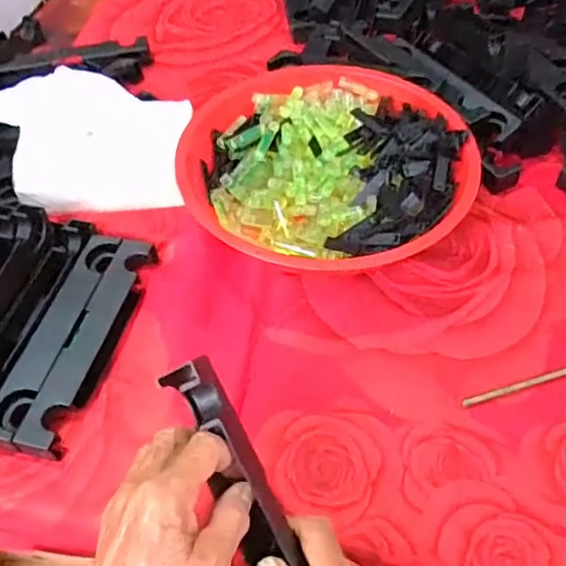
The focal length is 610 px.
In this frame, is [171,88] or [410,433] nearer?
[410,433]

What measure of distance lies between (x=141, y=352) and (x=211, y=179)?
165 mm

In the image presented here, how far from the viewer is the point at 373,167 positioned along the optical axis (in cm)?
53.4

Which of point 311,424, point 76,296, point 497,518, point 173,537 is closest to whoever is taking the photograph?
point 173,537

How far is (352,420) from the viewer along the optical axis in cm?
44.7

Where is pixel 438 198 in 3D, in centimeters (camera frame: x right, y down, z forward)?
(12.8, -6.9, 50.0)

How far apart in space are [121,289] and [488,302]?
0.307 m

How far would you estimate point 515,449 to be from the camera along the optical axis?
43.6 centimetres

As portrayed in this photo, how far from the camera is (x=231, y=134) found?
56.4 centimetres

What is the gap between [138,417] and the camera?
454mm

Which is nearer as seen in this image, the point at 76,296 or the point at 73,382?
the point at 73,382

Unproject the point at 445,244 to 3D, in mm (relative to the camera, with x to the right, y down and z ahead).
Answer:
(145, -34, 540)

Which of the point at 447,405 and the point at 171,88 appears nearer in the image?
the point at 447,405

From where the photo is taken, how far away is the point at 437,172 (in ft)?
1.665

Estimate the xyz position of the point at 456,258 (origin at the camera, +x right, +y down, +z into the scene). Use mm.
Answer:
(151, -22, 532)

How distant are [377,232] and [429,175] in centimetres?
6.9

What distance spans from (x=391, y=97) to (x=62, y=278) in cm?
34.4

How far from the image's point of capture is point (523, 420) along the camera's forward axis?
45.0 centimetres

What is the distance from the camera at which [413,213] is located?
0.498 meters

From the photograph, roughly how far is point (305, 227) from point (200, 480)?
281 millimetres

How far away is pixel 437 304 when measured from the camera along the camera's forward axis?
50.3 cm

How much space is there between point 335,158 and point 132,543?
14.69 inches

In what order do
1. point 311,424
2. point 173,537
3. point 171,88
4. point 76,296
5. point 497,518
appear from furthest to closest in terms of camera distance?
point 171,88
point 76,296
point 311,424
point 497,518
point 173,537
